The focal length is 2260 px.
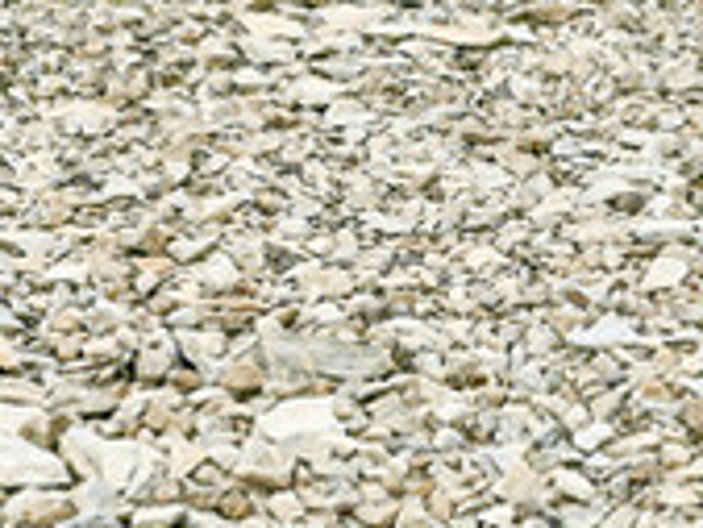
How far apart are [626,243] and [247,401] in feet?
9.35

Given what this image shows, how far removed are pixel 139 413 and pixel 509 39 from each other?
7.18 m

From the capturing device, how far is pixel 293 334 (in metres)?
11.8

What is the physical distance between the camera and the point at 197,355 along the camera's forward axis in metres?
11.7

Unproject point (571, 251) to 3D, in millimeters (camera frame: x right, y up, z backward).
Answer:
(1248, 68, -13042)

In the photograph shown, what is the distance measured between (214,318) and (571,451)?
2.41m

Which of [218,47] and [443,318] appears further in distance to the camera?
[218,47]

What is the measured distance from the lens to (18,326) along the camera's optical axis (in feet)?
39.9

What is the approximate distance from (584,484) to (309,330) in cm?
227

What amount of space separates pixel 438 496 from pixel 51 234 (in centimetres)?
401

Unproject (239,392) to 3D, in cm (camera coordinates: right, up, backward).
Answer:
(-49, -61, -1132)

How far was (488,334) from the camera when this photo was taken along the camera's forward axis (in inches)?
469

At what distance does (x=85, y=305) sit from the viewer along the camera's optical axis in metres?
12.4

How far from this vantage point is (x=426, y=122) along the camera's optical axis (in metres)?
15.5

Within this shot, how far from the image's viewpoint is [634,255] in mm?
12965

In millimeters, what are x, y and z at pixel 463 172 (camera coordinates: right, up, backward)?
(712, 573, -14480)

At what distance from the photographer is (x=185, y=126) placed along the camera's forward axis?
50.6 feet

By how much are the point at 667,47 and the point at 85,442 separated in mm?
7936

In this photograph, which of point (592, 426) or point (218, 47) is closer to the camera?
point (592, 426)

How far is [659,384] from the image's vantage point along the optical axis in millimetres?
11176
